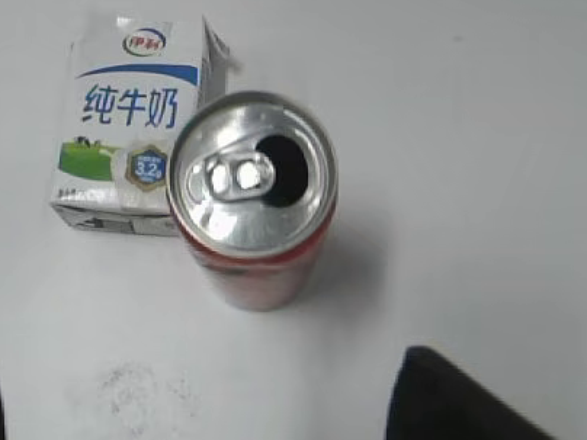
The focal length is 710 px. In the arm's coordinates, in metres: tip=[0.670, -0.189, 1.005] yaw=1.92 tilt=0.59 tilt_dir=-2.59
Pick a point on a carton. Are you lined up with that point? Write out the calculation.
Carton: at (130, 122)
Spot straight below the gripper: (253, 385)
Gap right in the picture ≈ -0.053 m
Gap up in the picture ≈ 0.123 m
Picture right, in the arm's axes = (cos(yaw), sin(yaw)) = (cos(1.92), sin(1.92)) = (-0.342, 0.940)
Picture up, in the arm's axes = (-sin(yaw), cos(yaw)) = (-0.940, -0.342)
Move = gap right · picture right + gap up · picture up = -0.053 · (-0.342, 0.940) + 0.123 · (-0.940, -0.342) = (-0.097, -0.092) m
New position = tip + move = (0.670, -0.189) + (-0.097, -0.092) = (0.573, -0.281) m
Distance to move = √((-0.097)² + (-0.092)²) = 0.134 m
Lined up (within 0.02 m)? 0.134 ≥ 0.02, so no
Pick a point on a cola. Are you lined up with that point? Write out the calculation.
Cola: at (256, 188)
Spot straight below the gripper: (253, 385)
Gap right in the picture ≈ 0.008 m
Gap up in the picture ≈ 0.063 m
Picture right, in the arm's axes = (cos(yaw), sin(yaw)) = (cos(1.92), sin(1.92)) = (-0.342, 0.940)
Picture up, in the arm's axes = (-sin(yaw), cos(yaw)) = (-0.940, -0.342)
Move = gap right · picture right + gap up · picture up = 0.008 · (-0.342, 0.940) + 0.063 · (-0.940, -0.342) = (-0.062, -0.014) m
New position = tip + move = (0.670, -0.189) + (-0.062, -0.014) = (0.608, -0.203) m
Distance to move = √((-0.062)² + (-0.014)²) = 0.064 m
Lined up (within 0.02 m)? 0.064 ≥ 0.02, so no
